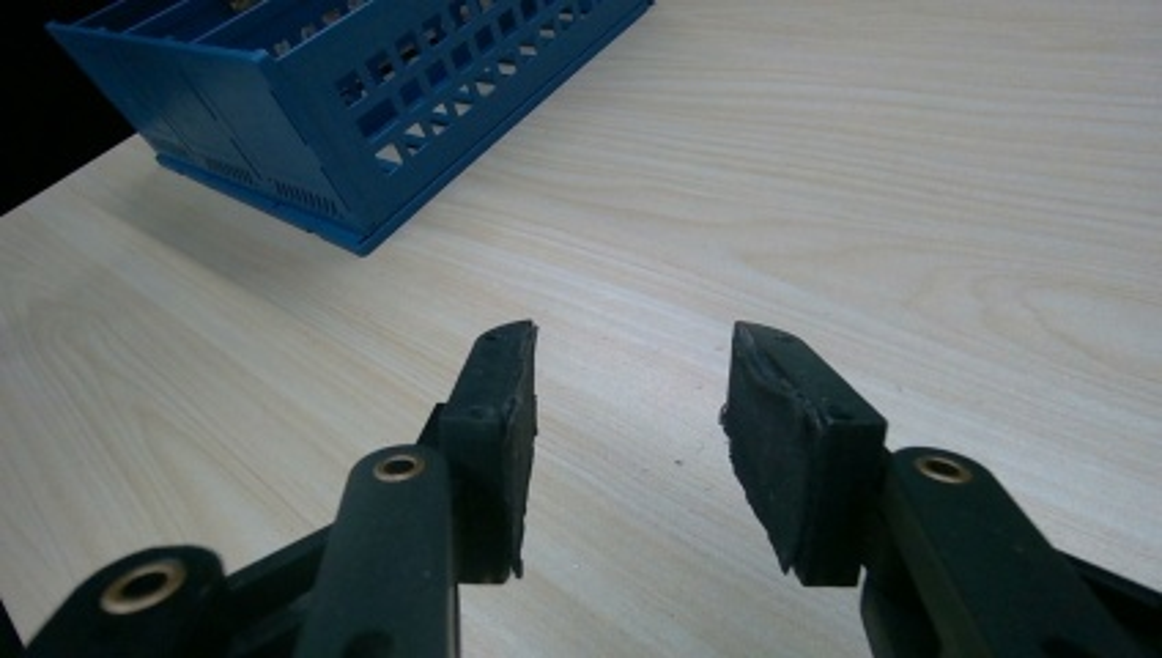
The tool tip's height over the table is 7.3cm.
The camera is 16.2cm above the table.
